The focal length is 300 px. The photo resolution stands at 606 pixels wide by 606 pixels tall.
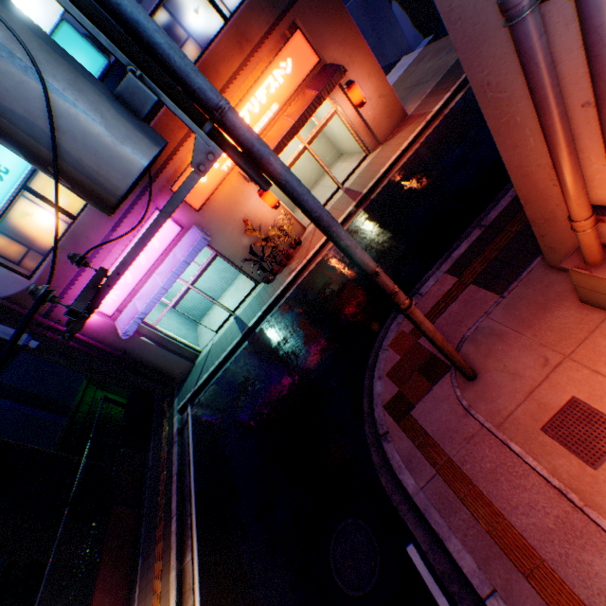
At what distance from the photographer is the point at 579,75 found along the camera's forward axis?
2.71 m

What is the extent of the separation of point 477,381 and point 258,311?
8762 mm

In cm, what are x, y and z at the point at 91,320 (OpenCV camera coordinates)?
(-819, 68, 1173)

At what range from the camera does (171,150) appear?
10461 millimetres

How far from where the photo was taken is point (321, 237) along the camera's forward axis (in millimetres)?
12266

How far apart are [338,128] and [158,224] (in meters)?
13.4

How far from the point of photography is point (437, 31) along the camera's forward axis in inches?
627

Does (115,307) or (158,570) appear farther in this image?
(115,307)

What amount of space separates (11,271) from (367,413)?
1244cm

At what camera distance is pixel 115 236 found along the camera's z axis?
1088 cm

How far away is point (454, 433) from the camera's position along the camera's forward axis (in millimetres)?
5027

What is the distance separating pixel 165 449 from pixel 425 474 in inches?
402

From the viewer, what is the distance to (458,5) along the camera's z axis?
2.95 m

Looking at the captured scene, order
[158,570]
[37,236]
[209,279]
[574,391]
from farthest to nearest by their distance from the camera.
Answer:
[209,279] → [37,236] → [158,570] → [574,391]

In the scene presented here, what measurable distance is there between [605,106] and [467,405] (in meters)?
4.29

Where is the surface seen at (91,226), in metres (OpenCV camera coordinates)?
(-7.36, -2.65, 10.53)

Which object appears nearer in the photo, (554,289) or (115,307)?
(554,289)

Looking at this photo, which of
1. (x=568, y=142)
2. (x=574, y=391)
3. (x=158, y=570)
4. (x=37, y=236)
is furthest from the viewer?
(x=37, y=236)

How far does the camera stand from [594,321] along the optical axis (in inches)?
179

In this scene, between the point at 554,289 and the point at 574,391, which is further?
the point at 554,289

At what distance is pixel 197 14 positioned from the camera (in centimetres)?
979

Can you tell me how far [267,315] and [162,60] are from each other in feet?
33.6

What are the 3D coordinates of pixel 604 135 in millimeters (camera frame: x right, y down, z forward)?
(2587, -1434, 2600)
